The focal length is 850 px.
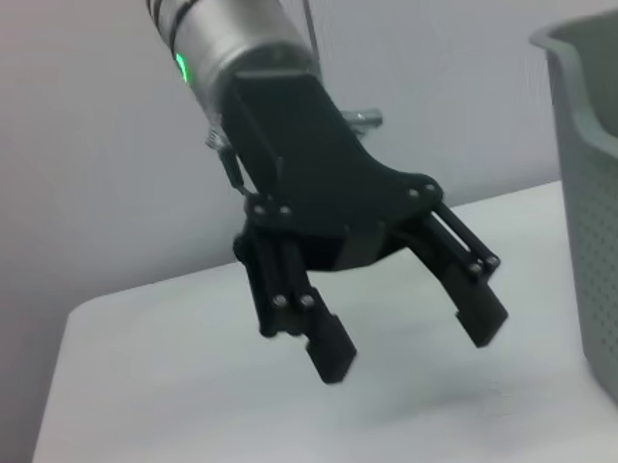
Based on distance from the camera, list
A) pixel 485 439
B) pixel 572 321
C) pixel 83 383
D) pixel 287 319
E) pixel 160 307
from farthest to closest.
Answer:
pixel 160 307 > pixel 83 383 > pixel 572 321 > pixel 485 439 > pixel 287 319

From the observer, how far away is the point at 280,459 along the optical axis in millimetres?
475

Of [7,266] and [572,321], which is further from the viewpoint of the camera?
[7,266]

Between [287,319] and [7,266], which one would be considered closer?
[287,319]

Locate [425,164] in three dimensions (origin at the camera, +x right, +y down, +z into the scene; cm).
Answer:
(11.0, -6.4, 80.5)

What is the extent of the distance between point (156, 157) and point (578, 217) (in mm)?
439

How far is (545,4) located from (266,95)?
44.3cm

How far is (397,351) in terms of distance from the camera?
560mm

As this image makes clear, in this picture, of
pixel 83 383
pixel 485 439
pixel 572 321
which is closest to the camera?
pixel 485 439

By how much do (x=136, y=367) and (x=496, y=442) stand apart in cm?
28.9

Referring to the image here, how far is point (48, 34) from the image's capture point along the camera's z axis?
0.723 metres

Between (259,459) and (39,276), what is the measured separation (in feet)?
1.295

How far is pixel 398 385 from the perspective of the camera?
0.521 meters

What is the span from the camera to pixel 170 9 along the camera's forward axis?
450 millimetres

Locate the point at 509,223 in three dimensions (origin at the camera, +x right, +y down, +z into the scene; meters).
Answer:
(0.173, -0.007, 0.727)

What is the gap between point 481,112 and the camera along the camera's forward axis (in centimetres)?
79.3

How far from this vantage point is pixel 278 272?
37.1cm

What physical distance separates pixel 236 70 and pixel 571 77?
0.159 m

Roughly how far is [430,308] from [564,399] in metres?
0.154

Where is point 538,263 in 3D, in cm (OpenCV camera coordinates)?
(17.5, 2.4, 63.9)

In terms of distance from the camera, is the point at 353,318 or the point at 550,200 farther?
the point at 550,200

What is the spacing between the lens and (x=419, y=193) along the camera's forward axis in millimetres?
396

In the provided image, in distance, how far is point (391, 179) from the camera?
396 mm
